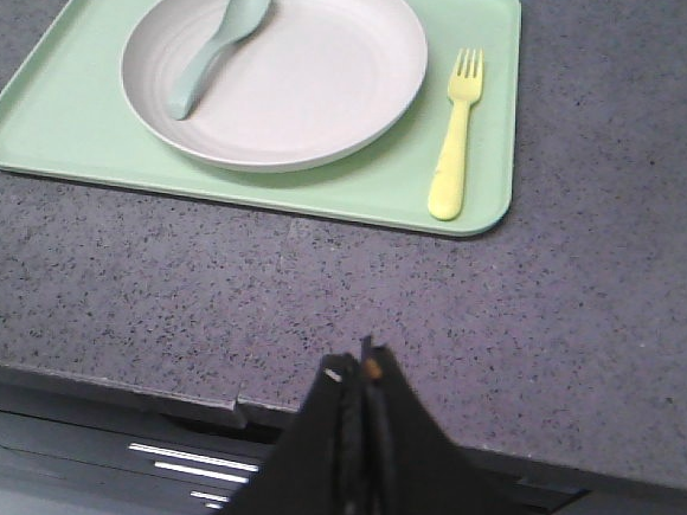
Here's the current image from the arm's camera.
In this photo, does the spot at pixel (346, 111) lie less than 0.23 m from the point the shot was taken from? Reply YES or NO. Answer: NO.
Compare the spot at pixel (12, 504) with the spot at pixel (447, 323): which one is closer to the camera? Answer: spot at pixel (447, 323)
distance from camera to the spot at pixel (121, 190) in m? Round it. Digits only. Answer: 0.40
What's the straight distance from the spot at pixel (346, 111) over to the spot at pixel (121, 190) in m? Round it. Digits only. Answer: 0.17
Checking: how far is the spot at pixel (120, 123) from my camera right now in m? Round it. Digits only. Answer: 0.43
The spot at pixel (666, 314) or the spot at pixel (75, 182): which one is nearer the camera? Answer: spot at pixel (666, 314)
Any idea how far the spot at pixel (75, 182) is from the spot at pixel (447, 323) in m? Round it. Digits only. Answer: 0.27
